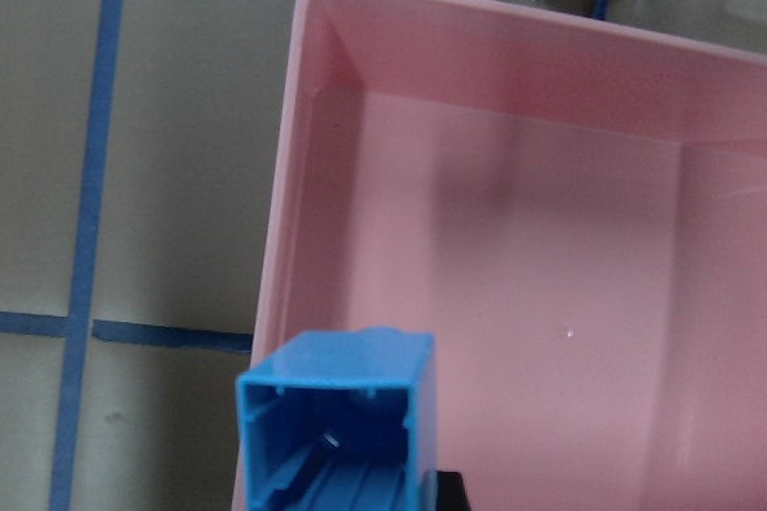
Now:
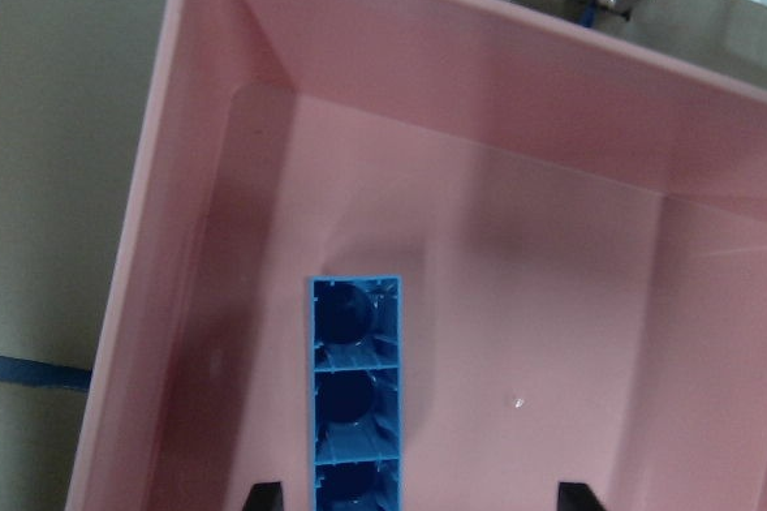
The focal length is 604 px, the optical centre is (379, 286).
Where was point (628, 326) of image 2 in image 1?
[660, 262]
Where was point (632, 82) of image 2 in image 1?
[640, 54]
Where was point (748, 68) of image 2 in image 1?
[749, 28]
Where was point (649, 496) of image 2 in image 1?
[690, 408]
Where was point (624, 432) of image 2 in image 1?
[664, 354]
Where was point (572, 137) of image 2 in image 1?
[596, 104]
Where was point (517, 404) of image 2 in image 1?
[569, 334]
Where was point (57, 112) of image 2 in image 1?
[176, 126]
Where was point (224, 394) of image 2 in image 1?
hidden
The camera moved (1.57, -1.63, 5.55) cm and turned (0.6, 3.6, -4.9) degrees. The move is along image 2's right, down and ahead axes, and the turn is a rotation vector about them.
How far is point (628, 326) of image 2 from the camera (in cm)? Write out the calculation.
Match in image 1: (660, 262)
Lens distortion: small
Without the rotation = (660, 262) rotated by (-0.6, -3.6, 4.9) degrees = (616, 291)
Shift in y = 291 − 326 = -35 px
Pixels from centre = 291 − 286 = 5 px
Depth = (focal length × move down − pixels from centre × move ahead) / shift = (604 × (-1.63) − 5 × 5.55) / (-35) = (-984.52 − 27.75) / (-35) = -1012.27 / (-35) = 28.9 cm
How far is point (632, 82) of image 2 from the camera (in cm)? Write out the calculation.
Match in image 1: (640, 54)
Lens distortion: small
Without the rotation = (640, 54) rotated by (-0.6, -3.6, 4.9) degrees = (613, 88)
Shift in x = 613 − 632 = -19 px
Pixels from centre = 613 − 379 = 234 px
Depth = (focal length × move right − pixels from centre × move ahead) / shift = (604 × 1.57 − 234 × 5.55) / (-19) = (948.28 − 1298.7) / (-19) = -350.42 / (-19) = 18.4 cm
